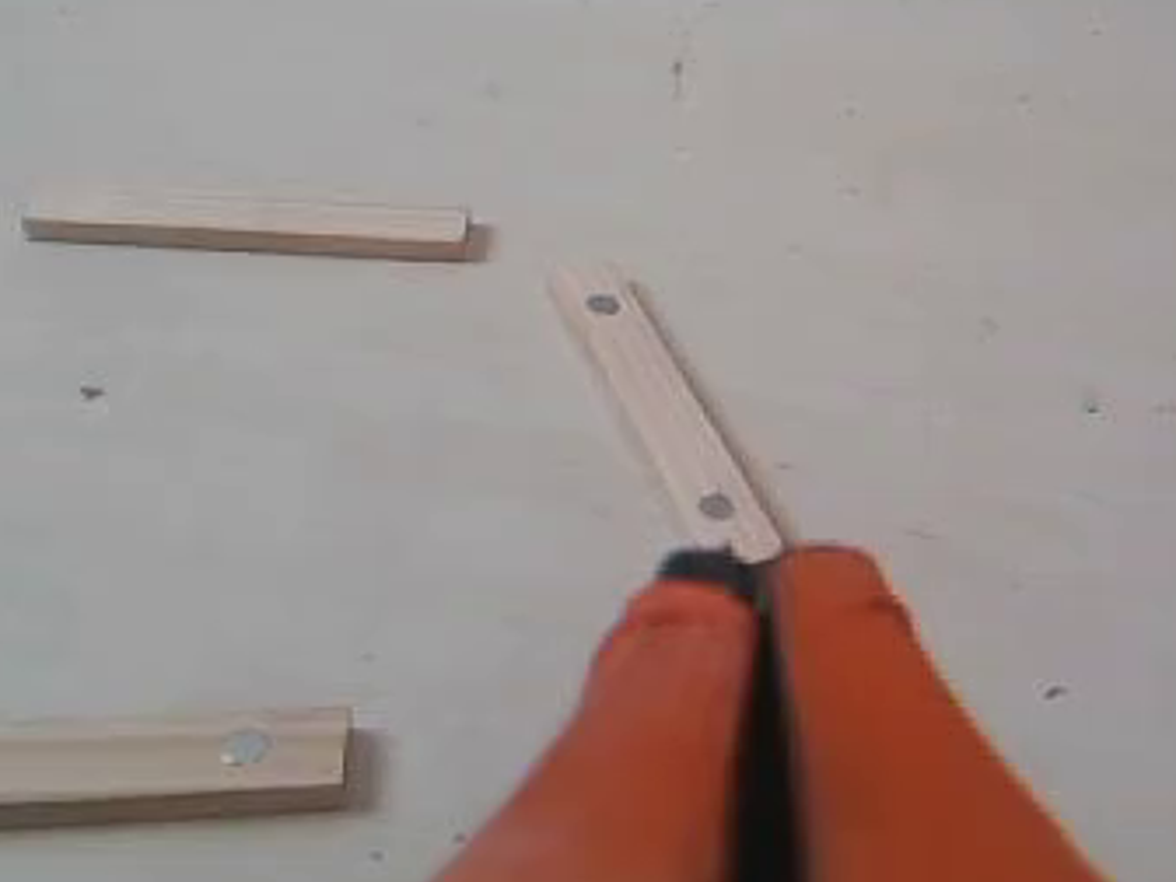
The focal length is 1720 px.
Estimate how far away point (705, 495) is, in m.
0.385
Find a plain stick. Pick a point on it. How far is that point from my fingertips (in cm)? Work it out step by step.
Where the fingertips would meet: pixel (768, 671), depth ≈ 12.0 cm
Plain stick: pixel (246, 229), depth ≈ 44.7 cm
Ahead = object depth - fingertip depth = 44.7 - 12.0 = 32.7 cm
Right of the fingertips ≈ -13.6 cm
Down from the fingertips ≈ -2.8 cm
Distance = √(ahead² + right² + down²) = √(32.7² + (-13.6)² + (-2.8)²) = 35.5 cm
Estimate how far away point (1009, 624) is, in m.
0.363
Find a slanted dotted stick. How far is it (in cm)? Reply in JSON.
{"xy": [666, 411], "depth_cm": 40.6}
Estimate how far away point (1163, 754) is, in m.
0.339
